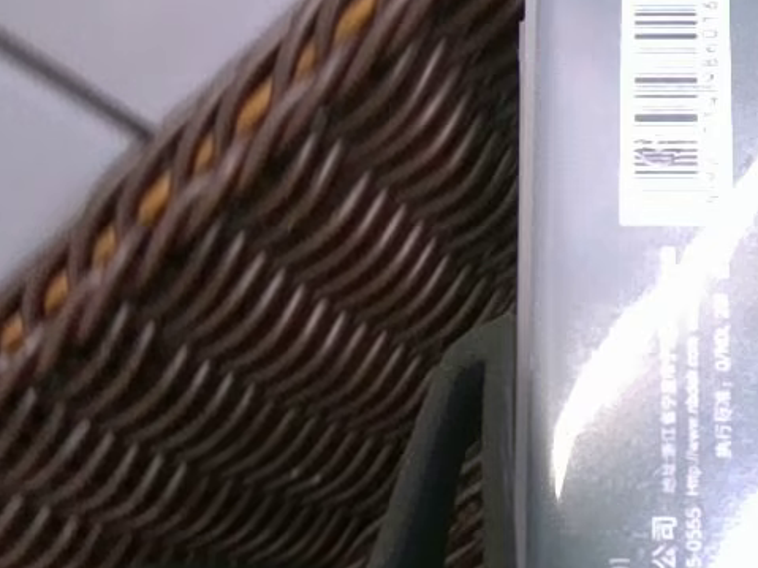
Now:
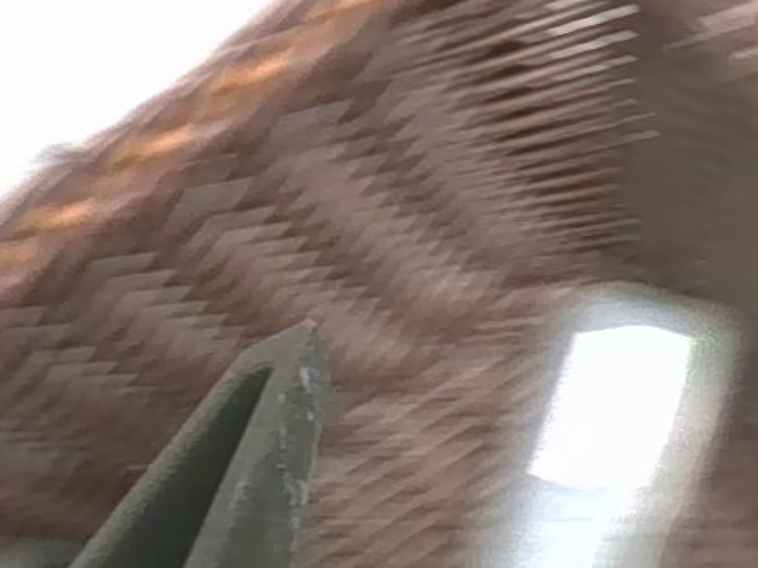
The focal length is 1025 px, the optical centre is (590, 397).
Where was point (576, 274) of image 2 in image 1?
hidden
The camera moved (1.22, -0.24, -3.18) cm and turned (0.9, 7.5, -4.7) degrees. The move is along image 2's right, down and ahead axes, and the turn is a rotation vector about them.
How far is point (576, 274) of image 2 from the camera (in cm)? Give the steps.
In image 1: hidden, so can't triangulate
Depth ≈ 27.0 cm
